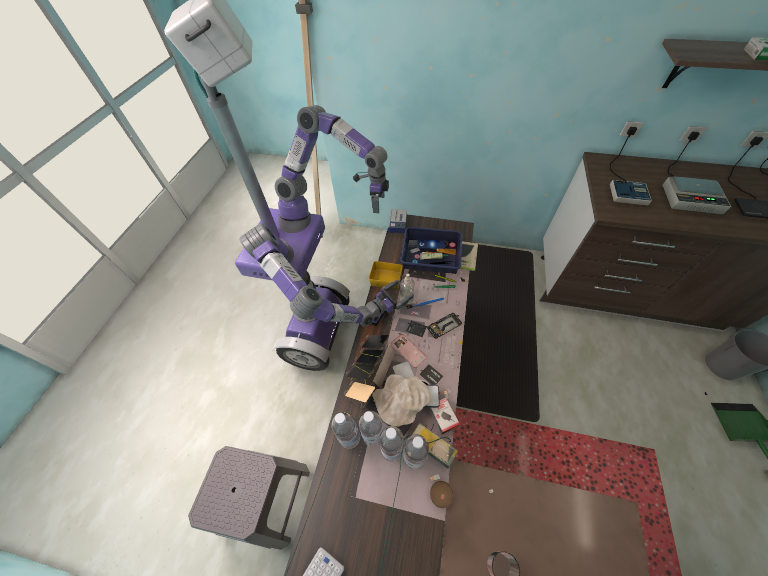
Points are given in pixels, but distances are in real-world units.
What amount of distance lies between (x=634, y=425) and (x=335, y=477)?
71.86 inches

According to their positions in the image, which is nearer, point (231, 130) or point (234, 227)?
point (231, 130)

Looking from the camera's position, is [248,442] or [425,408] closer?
[425,408]

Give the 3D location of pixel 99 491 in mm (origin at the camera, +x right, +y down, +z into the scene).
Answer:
(-1582, 1132, 1890)

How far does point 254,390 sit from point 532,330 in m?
1.92

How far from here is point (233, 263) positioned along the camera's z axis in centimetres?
282.7

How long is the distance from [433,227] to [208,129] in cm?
261.5

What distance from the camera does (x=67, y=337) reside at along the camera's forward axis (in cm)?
227.9

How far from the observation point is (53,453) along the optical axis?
201.3 centimetres

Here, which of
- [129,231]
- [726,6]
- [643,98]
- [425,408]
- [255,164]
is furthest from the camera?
[255,164]

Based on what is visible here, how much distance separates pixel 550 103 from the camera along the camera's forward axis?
1.90 metres

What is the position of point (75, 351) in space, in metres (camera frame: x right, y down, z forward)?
(-2.129, 0.438, 2.345)

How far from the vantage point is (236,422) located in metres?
2.08

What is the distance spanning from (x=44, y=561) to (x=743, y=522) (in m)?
3.54

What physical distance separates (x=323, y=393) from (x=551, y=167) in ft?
6.78

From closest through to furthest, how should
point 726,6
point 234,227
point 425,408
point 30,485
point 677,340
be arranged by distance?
point 425,408
point 726,6
point 30,485
point 677,340
point 234,227

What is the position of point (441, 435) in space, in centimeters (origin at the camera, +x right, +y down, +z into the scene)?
(21.8, 56.0, 129.1)

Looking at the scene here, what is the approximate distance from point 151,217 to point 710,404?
414.0 cm

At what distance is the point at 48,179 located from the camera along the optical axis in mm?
2053

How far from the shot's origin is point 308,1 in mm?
1760

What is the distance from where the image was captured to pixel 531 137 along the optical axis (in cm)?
207.1

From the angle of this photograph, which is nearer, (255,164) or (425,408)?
(425,408)

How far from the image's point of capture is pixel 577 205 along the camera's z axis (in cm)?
206.7
